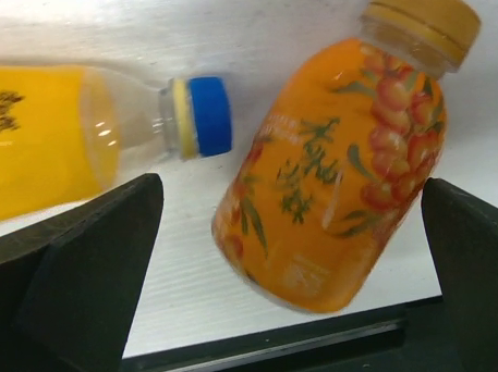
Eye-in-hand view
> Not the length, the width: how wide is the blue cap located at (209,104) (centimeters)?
approx. 1.3 cm
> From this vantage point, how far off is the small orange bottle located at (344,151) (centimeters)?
approx. 12.7 cm
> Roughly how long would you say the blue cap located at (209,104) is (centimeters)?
approx. 2.9 cm
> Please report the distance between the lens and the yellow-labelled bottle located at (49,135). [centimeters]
approx. 13.1 cm
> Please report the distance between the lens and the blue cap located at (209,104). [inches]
approx. 6.1 in
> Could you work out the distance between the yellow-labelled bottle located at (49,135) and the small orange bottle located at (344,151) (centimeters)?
approx. 9.1 cm
